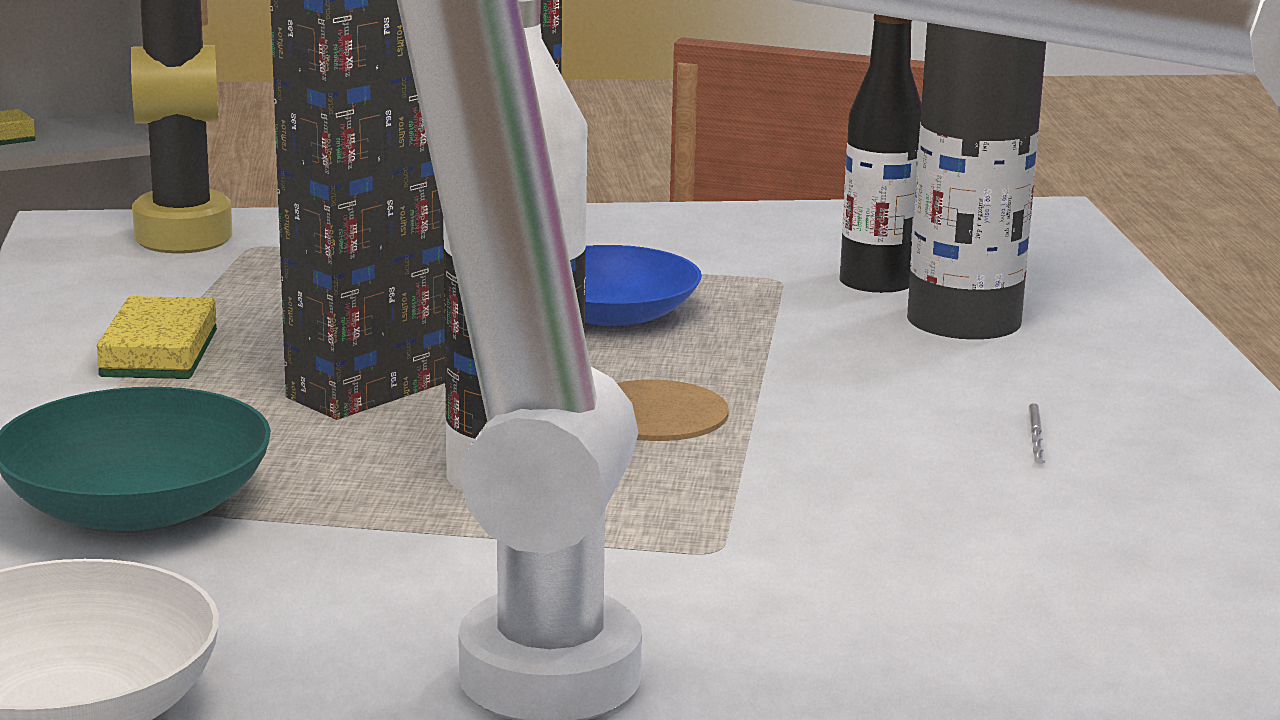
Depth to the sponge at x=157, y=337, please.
5.2 ft
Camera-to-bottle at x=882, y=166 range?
5.8 ft
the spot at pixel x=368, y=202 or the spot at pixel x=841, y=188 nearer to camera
The spot at pixel x=368, y=202
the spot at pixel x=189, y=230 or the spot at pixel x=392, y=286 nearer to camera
The spot at pixel x=392, y=286
